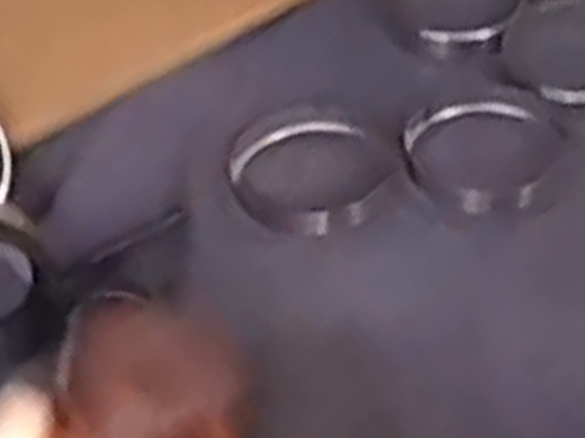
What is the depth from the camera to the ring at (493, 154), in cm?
54.4
